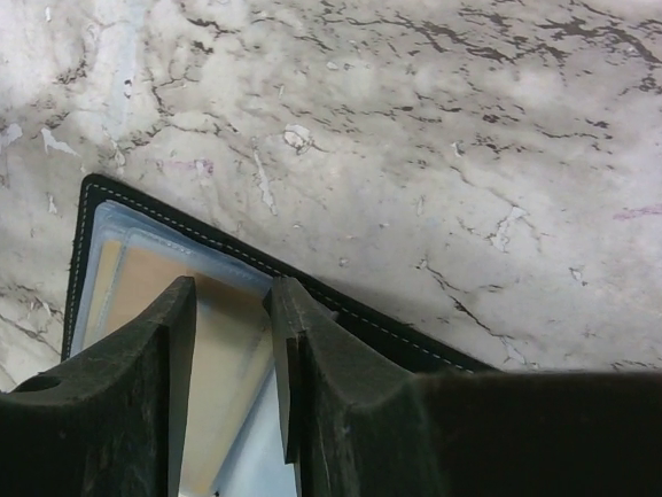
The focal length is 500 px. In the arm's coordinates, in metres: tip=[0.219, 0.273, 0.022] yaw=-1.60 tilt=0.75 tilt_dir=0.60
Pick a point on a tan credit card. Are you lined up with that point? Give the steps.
Tan credit card: at (232, 340)
Where the gripper would land, going straight down: (245, 280)
Offset right in the image ≈ -0.004 m
Offset up in the image ≈ -0.021 m
Image right, in the arm's axes = (cos(yaw), sin(yaw)) = (cos(-1.60), sin(-1.60)) = (-0.029, -1.000)
Image up, in the arm's axes = (-sin(yaw), cos(yaw)) = (1.000, -0.029)
Move = offset right × image right + offset up × image up = -0.004 × (-0.029, -1.000) + (-0.021) × (1.000, -0.029) = (-0.021, 0.005) m
Goal = tip + move = (0.219, 0.273) + (-0.021, 0.005) = (0.198, 0.278) m
Distance to move = √((-0.021)² + 0.005²) = 0.022 m
Lined up (within 0.02 m)? 0.022 ≥ 0.02, so no
